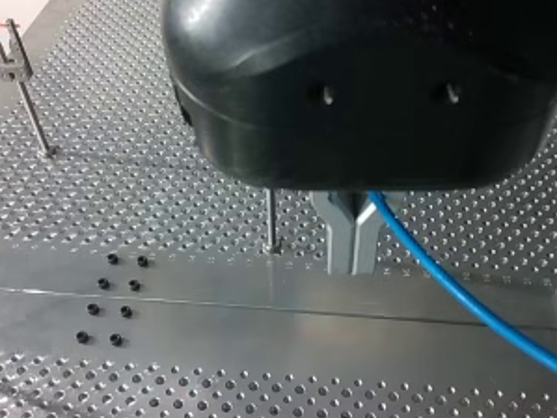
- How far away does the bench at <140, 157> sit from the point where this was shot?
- about 0.689 meters
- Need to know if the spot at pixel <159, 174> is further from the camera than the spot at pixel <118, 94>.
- no
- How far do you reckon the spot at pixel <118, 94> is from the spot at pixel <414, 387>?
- about 0.540 meters
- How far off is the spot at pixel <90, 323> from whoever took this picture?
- about 0.530 meters
